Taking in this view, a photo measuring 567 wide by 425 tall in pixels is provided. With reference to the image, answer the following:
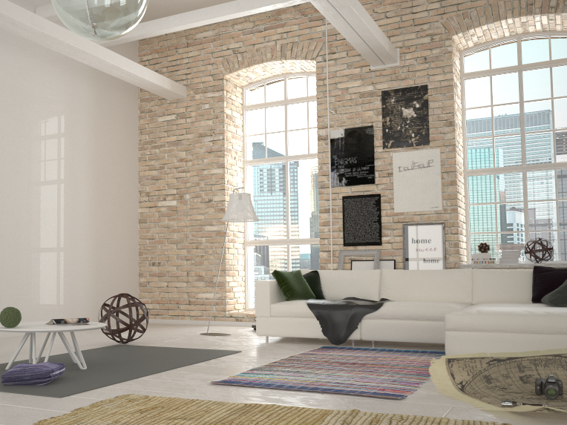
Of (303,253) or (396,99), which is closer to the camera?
(396,99)

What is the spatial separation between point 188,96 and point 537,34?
483cm

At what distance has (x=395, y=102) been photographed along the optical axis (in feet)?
29.5

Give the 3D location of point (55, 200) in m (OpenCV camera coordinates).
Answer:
(-3.05, -0.16, 8.55)

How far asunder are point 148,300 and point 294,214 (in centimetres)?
263

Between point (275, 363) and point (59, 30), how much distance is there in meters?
4.68

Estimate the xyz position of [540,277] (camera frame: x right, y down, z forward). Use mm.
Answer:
(2471, 634, 6865)

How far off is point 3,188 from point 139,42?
13.1ft

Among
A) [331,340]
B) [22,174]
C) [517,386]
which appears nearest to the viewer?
[517,386]

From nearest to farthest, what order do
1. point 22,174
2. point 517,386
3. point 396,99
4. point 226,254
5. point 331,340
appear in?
point 517,386 → point 331,340 → point 22,174 → point 396,99 → point 226,254

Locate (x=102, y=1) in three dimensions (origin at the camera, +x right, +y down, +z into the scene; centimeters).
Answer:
(-85, -100, 306)

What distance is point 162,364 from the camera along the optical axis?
5.26 m

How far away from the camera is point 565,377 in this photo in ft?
14.6

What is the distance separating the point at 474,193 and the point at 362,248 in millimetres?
1650

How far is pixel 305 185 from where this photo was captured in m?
10.1

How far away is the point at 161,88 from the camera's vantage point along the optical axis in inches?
381

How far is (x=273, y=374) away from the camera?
15.9ft

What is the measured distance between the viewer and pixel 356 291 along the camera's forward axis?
7.59 m

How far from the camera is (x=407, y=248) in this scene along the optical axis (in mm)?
8789

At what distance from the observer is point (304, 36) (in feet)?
31.4

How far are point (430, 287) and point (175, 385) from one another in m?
3.74

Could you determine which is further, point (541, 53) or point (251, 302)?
point (251, 302)
